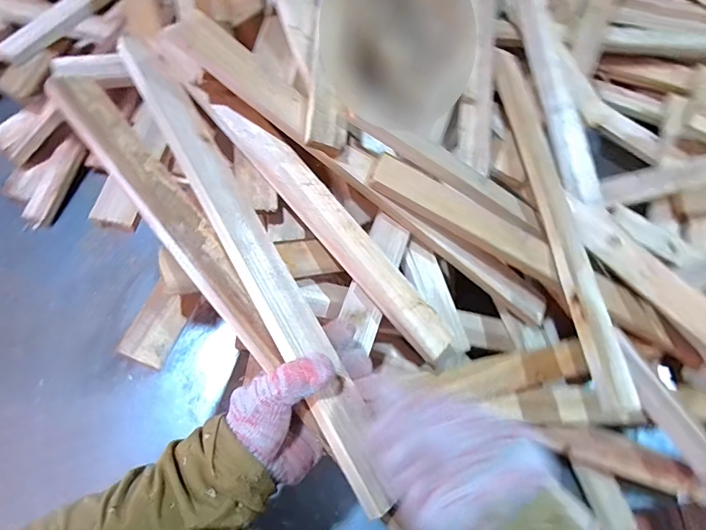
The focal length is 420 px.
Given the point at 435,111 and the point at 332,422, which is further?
the point at 435,111

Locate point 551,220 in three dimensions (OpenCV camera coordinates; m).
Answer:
(0.234, -0.052, 0.507)

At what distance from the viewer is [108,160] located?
0.35 m

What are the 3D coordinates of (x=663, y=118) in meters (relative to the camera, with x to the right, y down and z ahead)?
(0.502, -0.237, 0.696)

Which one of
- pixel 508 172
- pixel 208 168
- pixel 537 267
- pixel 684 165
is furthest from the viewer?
pixel 684 165

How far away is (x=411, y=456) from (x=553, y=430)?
0.32 meters

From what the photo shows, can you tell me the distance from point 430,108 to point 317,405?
0.38m

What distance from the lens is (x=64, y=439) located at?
1.724 ft

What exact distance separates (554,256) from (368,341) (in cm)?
24.1

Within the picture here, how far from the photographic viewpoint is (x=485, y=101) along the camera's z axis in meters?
0.58

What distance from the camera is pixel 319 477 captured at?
52.7 cm

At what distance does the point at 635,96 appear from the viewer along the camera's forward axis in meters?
0.71

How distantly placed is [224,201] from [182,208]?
3.7cm

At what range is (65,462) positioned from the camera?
0.52 meters

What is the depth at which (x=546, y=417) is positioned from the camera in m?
0.49

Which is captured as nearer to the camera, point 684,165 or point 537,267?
point 537,267

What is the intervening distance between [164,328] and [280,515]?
28.4 cm

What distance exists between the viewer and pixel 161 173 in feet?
1.23

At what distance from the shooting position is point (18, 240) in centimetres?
64.1

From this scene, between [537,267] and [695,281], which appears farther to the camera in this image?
[695,281]

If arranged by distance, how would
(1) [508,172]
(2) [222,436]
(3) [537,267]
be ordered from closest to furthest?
(2) [222,436] → (3) [537,267] → (1) [508,172]

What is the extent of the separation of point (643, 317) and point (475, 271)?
0.22 m

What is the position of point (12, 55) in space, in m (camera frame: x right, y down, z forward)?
(-0.433, -0.266, 0.532)
